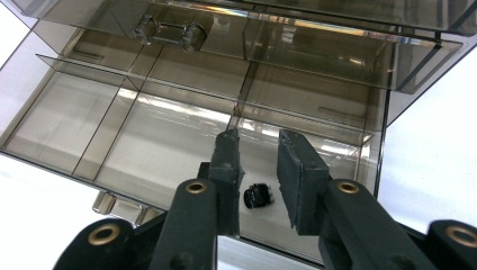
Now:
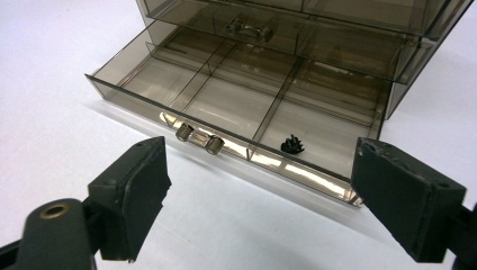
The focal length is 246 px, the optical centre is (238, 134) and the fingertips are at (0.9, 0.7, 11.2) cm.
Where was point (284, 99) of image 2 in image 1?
[242, 117]
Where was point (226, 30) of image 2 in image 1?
[135, 37]
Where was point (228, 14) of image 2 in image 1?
[134, 8]
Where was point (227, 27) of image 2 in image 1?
[135, 32]
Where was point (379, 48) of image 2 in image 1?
[362, 45]
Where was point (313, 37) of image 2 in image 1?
[265, 35]
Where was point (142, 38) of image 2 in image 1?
[30, 47]
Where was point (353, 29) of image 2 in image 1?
[322, 23]
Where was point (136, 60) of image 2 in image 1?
[34, 78]
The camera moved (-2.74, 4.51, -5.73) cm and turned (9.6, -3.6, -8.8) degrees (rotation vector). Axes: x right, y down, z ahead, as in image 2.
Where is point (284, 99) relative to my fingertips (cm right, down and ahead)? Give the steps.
Match in image 1: (242, 117)
Lens distortion: small
With the camera's turn undone = (242, 117) rotated by (-9.6, 3.6, 8.8) degrees = (257, 160)
Disparity in y = 160 - 99 = 61 px
Pixels from centre = 160 - 134 = 26 px
Depth = (focal length * move down - pixels from centre * move ahead) / disparity = (246 * 4.51 - 26 * (-5.73)) / 61 = (1109.46 - (-148.98)) / 61 = 1258.44 / 61 = 20.6 cm
Right of the camera = (x - centre x) * depth / focal length = (284 - 238) * 20.6 / 246 = 3.9 cm
Down from the camera = (y - centre y) * depth / focal length = (99 - 134) * 20.6 / 246 = -2.9 cm
Offset = (right, down, depth) - fingertips = (3.9, -2.9, 20.6) - (0.9, 0.7, 11.2) = (3.0, -3.6, 9.4) cm
Between the fingers? no
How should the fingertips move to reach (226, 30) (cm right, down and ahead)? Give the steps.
Match in image 1: (135, 37)
Lens distortion: small
With the camera's turn undone = (135, 37) rotated by (-9.6, 3.6, 8.8) degrees = (169, 71)
Disparity in x = 169 - 226 = -57 px
Pixels from centre = 169 - 238 = -69 px
Depth = (focal length * move right - pixels from centre * move ahead) / disparity = (246 * (-2.74) - (-69) * (-5.73)) / (-57) = (-674.04 - 395.37) / (-57) = -1069.41 / (-57) = 18.8 cm
Right of the camera = (x - centre x) * depth / focal length = (226 - 238) * 18.8 / 246 = -0.9 cm
Down from the camera = (y - centre y) * depth / focal length = (30 - 134) * 18.8 / 246 = -7.9 cm
Offset = (right, down, depth) - fingertips = (-0.9, -7.9, 18.8) - (0.9, 0.7, 11.2) = (-1.8, -8.6, 7.6) cm
Between the fingers? no
